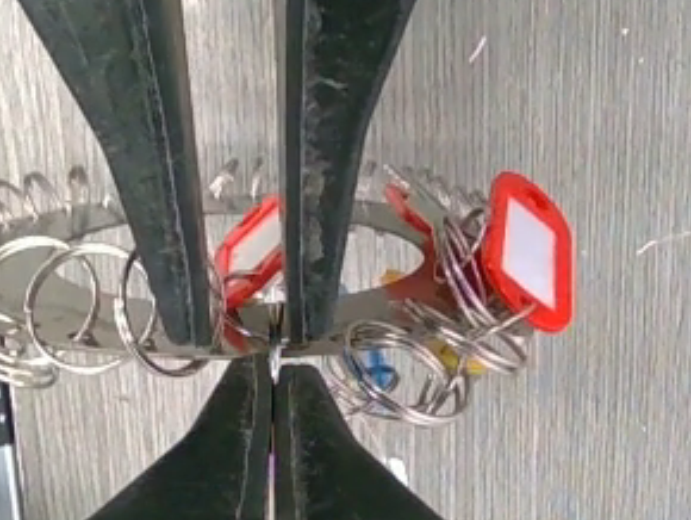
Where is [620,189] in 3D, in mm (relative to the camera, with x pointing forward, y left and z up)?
(342, -98, 25)

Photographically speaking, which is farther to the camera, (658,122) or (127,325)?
(658,122)

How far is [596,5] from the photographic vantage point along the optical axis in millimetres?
326

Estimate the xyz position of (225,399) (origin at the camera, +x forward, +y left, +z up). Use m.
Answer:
(0.123, 0.016, -0.018)

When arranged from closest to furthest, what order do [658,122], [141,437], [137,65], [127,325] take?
[137,65]
[127,325]
[658,122]
[141,437]

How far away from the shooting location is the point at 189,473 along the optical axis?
95 millimetres

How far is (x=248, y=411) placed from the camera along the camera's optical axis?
0.12 meters

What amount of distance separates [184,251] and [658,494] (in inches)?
11.99

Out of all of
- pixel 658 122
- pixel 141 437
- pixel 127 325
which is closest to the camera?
pixel 127 325

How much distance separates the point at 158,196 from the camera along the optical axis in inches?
4.51

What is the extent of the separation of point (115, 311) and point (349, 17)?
8.3cm

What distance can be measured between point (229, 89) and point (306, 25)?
0.759 feet

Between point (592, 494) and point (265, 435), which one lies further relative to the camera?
point (592, 494)

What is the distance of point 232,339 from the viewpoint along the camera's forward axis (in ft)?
0.50

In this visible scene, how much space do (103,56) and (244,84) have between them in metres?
0.23

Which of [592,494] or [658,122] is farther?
[592,494]

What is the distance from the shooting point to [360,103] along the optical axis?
110 millimetres

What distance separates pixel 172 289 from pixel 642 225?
256mm

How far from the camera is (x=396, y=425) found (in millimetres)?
361

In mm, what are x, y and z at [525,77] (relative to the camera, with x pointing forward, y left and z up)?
(331, -62, 63)

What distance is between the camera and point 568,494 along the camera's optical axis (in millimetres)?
372

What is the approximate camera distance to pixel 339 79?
0.349ft
